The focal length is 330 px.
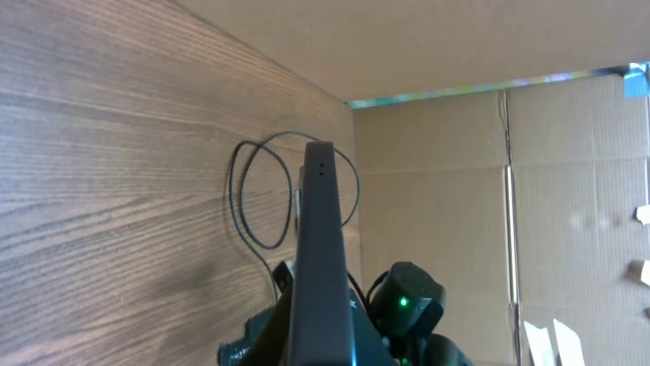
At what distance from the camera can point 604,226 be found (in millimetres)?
810

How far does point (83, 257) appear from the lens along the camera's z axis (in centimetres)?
31.7

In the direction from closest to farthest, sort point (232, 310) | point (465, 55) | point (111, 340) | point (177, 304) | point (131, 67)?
point (111, 340) → point (131, 67) → point (177, 304) → point (232, 310) → point (465, 55)

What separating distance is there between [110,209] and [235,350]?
0.200m

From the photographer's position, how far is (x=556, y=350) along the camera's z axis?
858 millimetres

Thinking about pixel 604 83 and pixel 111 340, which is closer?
pixel 111 340

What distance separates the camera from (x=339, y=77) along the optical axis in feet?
2.564

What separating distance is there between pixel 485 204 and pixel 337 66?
22.31 inches

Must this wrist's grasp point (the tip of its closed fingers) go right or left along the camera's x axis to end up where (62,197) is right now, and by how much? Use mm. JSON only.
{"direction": "left", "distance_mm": 243}

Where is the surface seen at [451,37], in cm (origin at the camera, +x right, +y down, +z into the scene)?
(22.3, -26.1, 58.4)

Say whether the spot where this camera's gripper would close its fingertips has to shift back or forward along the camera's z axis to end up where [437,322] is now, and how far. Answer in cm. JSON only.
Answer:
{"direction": "forward", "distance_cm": 26.6}

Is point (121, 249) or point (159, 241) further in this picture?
point (159, 241)

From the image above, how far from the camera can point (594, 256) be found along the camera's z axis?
820 millimetres

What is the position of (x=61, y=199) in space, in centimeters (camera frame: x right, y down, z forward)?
(-24.5, 1.5, 30.3)

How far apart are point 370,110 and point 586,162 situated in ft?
1.942

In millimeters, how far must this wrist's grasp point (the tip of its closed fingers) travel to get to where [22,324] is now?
318

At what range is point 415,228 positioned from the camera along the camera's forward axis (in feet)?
3.299

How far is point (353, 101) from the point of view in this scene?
100.1cm

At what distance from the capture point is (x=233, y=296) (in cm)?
50.8

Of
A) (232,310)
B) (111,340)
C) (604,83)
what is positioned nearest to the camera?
(111,340)

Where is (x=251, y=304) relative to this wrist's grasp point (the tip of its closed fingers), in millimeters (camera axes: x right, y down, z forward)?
(-123, 168, 454)

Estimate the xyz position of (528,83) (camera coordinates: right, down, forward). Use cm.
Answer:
(54.0, -26.6, 87.1)

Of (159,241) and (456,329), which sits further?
(456,329)

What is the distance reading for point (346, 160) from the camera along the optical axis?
1.000 metres

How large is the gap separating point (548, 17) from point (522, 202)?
508 millimetres

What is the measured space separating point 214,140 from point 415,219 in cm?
69.7

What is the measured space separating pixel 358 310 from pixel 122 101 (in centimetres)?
38.7
